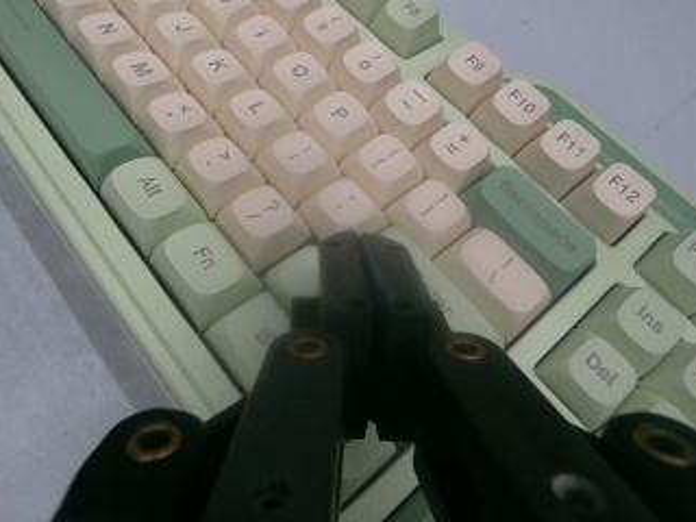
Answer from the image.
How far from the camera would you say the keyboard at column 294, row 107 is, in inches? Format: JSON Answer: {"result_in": 5.3}
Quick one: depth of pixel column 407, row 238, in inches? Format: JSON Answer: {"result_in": 4.8}
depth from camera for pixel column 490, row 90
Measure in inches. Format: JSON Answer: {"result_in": 5.8}
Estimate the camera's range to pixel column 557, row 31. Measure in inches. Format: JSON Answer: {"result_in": 9.5}
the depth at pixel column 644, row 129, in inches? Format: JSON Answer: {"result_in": 8.6}
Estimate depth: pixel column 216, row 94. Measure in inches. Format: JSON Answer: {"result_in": 5.1}
